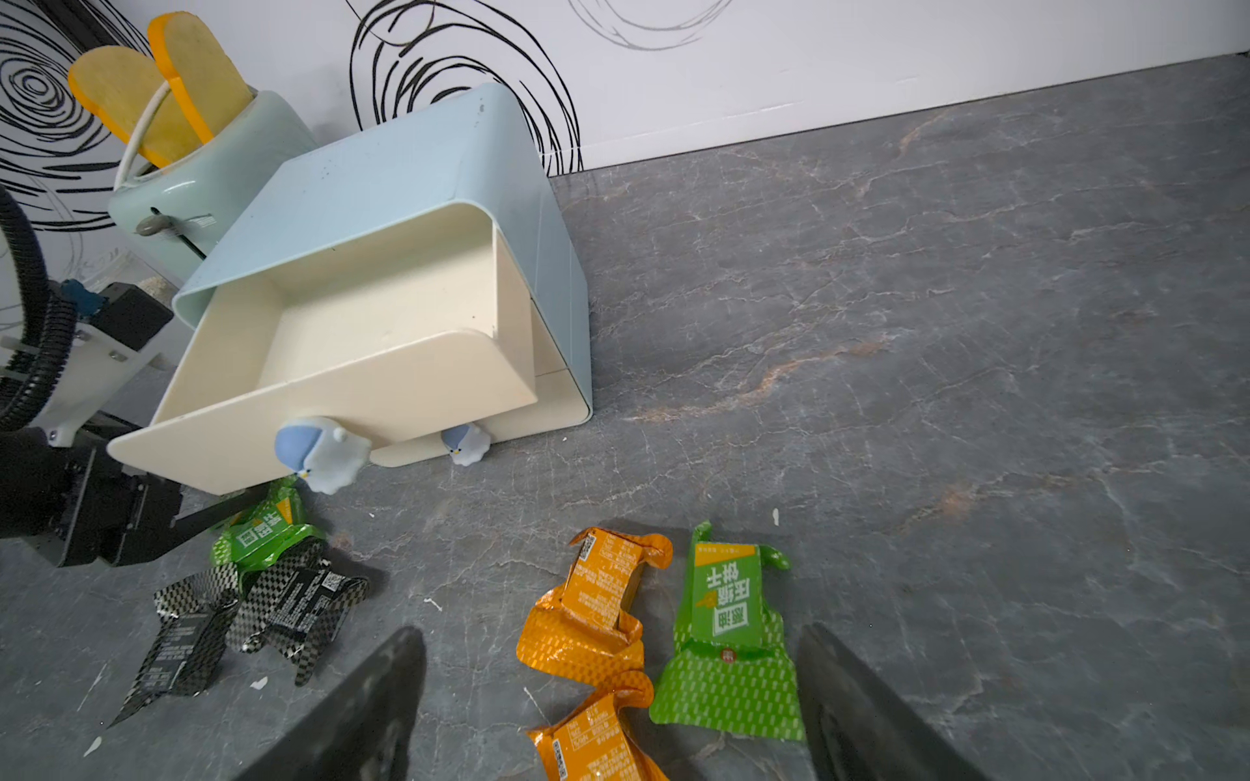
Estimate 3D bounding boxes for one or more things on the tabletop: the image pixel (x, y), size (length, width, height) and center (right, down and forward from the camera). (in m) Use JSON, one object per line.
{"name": "orange snack packet", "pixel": [583, 630], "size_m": [0.070, 0.064, 0.018], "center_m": [-0.014, 0.104, 0.229]}

